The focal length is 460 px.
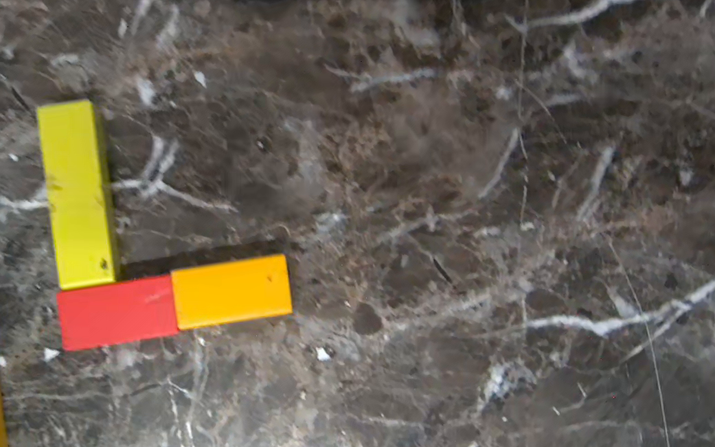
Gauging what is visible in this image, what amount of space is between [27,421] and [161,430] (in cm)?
7.3

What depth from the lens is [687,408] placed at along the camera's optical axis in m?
0.287

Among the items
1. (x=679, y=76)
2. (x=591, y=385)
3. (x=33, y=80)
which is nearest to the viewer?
(x=33, y=80)

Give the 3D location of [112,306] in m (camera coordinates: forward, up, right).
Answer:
(0.219, -0.040, -0.126)

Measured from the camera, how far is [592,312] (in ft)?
0.922

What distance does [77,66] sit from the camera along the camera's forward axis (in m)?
0.239

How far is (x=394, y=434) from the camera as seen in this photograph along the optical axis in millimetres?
255

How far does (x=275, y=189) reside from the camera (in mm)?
254

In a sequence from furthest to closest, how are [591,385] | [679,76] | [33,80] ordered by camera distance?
[679,76] > [591,385] > [33,80]

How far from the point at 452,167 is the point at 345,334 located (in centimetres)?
10.5

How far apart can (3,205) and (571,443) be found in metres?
0.337

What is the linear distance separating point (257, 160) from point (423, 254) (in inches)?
4.09

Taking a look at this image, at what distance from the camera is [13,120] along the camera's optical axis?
0.230 m

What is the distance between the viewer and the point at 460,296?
0.880 ft

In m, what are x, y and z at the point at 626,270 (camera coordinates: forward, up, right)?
(0.286, -0.026, 0.147)

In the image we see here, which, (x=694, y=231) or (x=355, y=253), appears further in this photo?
(x=694, y=231)

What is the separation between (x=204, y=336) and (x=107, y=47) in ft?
0.518

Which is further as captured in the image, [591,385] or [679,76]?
[679,76]

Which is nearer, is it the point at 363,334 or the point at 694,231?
the point at 363,334

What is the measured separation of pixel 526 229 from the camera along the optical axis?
27.8 cm

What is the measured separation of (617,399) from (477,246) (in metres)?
0.112

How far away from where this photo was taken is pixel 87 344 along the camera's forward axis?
0.214m

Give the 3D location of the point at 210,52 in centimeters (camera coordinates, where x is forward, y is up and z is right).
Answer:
(25.3, 8.7, -8.2)
